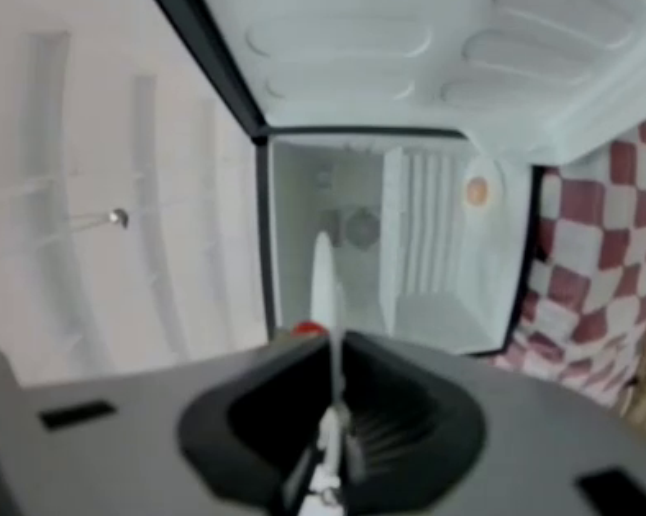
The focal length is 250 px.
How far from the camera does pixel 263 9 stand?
0.351ft

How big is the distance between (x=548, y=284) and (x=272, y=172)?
0.479 metres

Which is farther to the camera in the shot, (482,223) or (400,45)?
(482,223)

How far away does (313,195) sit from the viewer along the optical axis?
0.541m

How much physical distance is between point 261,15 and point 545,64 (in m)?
0.226

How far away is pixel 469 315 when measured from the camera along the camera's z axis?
49.4cm

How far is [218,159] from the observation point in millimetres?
1316

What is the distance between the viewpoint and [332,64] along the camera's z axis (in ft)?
0.535

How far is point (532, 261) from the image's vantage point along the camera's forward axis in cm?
35.3

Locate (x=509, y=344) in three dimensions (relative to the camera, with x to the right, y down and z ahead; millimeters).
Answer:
(356, 182, 410)

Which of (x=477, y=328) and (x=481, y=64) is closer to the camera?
(x=481, y=64)

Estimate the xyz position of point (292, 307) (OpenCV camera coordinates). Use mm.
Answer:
(-58, 95, 478)

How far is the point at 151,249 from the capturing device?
142.2cm

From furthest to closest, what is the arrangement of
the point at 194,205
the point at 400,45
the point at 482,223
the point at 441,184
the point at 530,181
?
1. the point at 194,205
2. the point at 441,184
3. the point at 482,223
4. the point at 530,181
5. the point at 400,45

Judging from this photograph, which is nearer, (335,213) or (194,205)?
(335,213)

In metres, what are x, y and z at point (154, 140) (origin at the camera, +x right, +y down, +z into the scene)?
(-1.068, -0.700, 1.271)

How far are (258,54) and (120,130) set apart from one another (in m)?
1.806

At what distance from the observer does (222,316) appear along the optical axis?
1.557 metres

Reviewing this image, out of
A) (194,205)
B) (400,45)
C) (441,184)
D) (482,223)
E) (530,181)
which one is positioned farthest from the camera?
(194,205)

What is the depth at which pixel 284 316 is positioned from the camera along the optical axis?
0.423 metres

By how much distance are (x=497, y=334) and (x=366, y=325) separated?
0.837 feet

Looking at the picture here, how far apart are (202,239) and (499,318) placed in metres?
1.482

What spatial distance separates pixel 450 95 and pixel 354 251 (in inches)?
16.25
